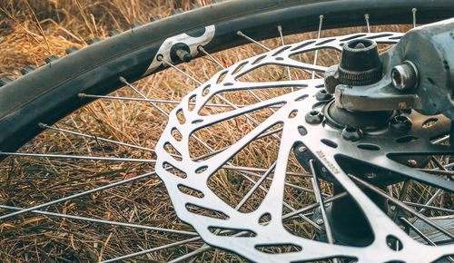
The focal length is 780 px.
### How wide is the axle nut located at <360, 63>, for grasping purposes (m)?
approx. 0.019 metres

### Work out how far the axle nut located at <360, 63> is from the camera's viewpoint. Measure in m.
approx. 0.365 metres

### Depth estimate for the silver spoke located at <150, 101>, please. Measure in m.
approx. 0.475 metres

